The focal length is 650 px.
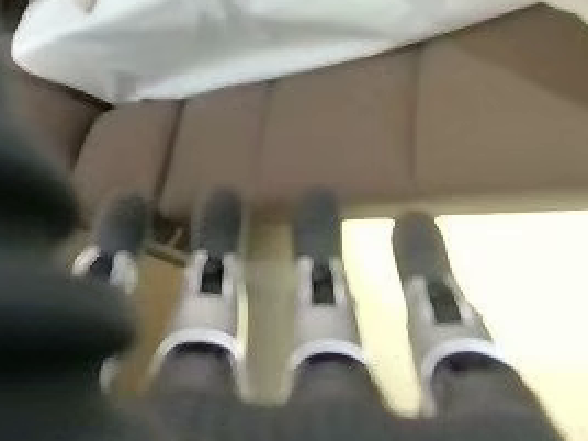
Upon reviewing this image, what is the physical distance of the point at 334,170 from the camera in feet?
2.133

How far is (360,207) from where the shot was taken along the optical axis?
630mm

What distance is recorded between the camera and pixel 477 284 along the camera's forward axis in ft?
2.310

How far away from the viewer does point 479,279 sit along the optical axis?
70.4 centimetres

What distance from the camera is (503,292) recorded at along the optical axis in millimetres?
689
